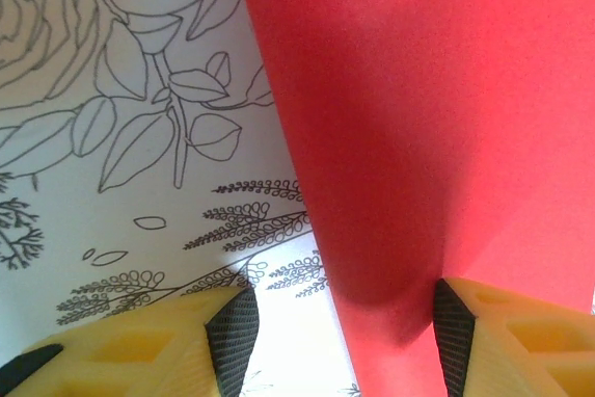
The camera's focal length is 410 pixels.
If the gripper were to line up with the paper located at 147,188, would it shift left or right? left
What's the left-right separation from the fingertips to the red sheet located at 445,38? 2.0 cm to the right
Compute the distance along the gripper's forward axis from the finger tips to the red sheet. approximately 0.9 cm
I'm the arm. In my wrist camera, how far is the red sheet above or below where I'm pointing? 5.7 cm up
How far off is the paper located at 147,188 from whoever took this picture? approximately 7.3 cm
